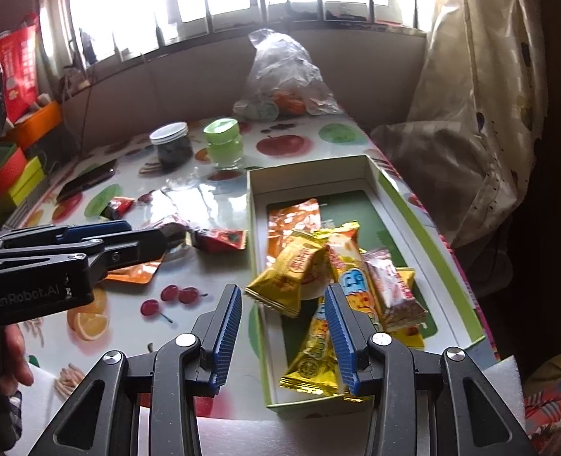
The surface at x=272, y=320 further away than the surface at x=318, y=194? no
The surface at x=134, y=313 further away than the surface at x=236, y=106? no
The surface at x=453, y=341 further away than the surface at x=253, y=149? no
